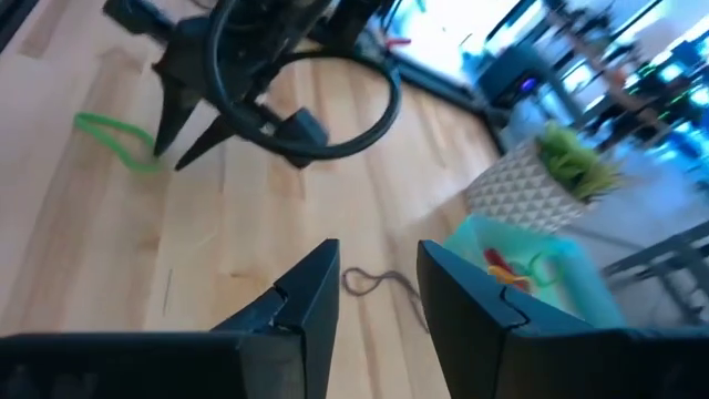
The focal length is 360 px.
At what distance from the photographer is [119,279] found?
0.25 metres

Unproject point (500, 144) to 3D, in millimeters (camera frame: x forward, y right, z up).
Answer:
(747, 305, 110)

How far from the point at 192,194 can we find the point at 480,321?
299mm

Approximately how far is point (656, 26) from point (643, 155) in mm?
1423

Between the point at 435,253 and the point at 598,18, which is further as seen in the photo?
the point at 598,18

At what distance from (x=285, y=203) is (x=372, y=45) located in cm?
40.2

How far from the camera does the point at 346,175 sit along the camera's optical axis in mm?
443

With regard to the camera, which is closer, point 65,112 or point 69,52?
point 65,112

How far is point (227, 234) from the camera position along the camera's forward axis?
1.025 feet

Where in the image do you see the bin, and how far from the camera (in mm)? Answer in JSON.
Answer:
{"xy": [521, 266], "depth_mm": 536}

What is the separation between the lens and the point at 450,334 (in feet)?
0.27

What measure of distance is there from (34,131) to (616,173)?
607 millimetres

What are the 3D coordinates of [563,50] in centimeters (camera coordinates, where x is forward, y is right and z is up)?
(356.7, 209.5, 146.4)

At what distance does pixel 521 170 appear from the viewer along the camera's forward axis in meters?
0.48

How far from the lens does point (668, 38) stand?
10.643 feet

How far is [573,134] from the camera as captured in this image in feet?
1.62

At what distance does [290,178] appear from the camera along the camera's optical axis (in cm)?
39.0

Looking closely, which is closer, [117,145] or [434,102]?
[117,145]
